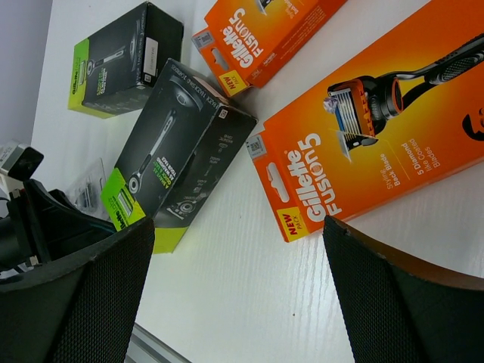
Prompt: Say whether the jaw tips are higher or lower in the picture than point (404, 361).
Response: higher

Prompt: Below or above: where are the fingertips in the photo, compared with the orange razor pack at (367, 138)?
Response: below

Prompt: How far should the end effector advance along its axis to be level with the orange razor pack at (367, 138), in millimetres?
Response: approx. 70 mm

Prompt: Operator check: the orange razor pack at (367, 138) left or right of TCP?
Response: right

